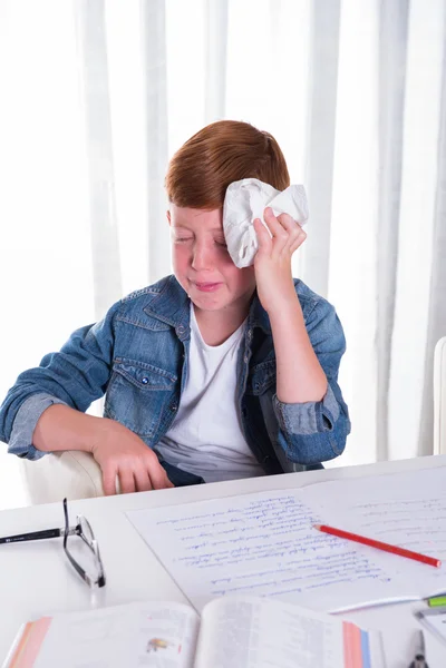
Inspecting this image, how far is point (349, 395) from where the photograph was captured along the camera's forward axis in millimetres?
2287

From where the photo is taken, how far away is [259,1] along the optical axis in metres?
1.99

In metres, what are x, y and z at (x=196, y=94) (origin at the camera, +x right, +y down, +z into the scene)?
(-0.07, -0.62, 1.97)

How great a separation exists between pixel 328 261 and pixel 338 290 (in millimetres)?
110

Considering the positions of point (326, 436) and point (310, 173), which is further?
point (310, 173)

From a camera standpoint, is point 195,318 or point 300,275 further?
point 300,275

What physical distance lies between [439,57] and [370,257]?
60 cm

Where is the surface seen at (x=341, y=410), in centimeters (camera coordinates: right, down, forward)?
(18, 12, 117)

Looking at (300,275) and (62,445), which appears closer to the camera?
(62,445)

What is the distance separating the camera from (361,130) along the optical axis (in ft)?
7.11

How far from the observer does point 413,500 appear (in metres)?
0.88

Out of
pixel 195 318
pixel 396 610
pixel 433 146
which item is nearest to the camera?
pixel 396 610

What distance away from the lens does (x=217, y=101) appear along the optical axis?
6.50 ft

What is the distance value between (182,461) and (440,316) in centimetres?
128

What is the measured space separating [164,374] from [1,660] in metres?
0.74

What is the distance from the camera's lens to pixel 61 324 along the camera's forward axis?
6.43 feet

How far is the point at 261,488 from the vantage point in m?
0.91

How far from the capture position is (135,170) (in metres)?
1.95

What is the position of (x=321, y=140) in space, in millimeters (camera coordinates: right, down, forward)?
(272, -534, 2117)

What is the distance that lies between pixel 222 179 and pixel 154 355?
33 cm

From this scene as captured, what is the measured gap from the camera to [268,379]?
4.04 ft

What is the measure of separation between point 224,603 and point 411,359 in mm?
1779

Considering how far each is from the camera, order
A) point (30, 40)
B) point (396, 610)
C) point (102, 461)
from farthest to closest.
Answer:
point (30, 40) > point (102, 461) > point (396, 610)
